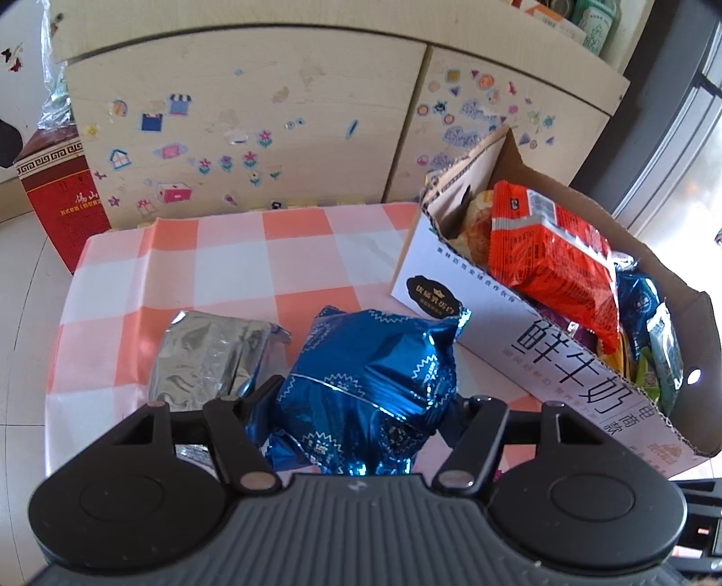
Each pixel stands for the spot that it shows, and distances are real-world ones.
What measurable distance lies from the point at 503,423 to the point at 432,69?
24.9 cm

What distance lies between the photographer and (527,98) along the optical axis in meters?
0.24

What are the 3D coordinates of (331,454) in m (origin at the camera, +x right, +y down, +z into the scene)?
(-0.008, 0.049, 0.101)

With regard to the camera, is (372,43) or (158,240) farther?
(158,240)

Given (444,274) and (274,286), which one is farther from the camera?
(274,286)

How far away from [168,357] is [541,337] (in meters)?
0.20

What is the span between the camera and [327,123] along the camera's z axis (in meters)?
0.23

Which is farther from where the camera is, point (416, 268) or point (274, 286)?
point (274, 286)

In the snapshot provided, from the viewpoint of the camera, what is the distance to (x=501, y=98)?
24.0cm

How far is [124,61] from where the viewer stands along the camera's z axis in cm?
13.6

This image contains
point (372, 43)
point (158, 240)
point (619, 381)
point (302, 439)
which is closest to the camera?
point (302, 439)

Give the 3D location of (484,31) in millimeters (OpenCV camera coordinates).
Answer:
(99, -210, 183)

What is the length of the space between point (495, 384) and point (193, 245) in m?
0.24

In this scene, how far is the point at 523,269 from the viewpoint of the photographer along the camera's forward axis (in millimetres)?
162

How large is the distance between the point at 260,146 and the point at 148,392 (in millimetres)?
191

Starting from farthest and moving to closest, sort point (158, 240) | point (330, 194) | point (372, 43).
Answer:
1. point (330, 194)
2. point (158, 240)
3. point (372, 43)

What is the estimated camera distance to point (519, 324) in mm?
172

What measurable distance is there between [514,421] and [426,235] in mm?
116

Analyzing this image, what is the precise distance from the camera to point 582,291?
15.5 centimetres

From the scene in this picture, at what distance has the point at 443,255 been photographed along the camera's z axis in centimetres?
17.9

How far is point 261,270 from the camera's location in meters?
0.23

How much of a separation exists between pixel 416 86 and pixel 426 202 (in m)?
0.13

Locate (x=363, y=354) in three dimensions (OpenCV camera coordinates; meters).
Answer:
(0.002, 0.017, 0.108)
